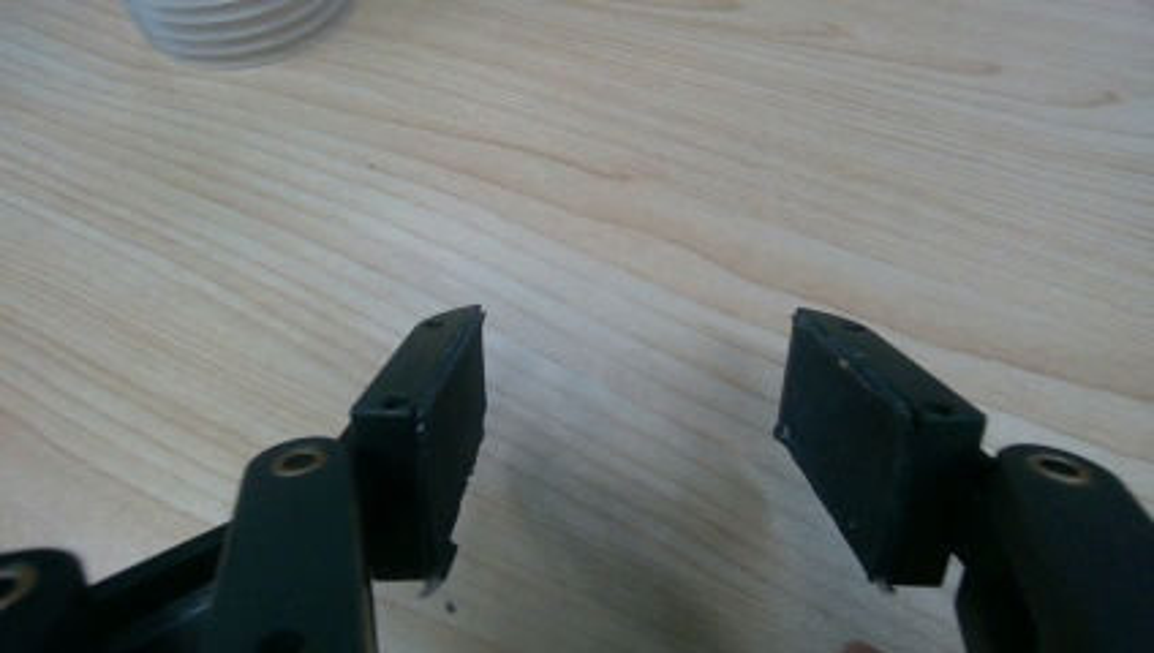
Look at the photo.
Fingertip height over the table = 15 millimeters
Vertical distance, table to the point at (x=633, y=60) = 0 millimeters
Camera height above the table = 113 millimeters
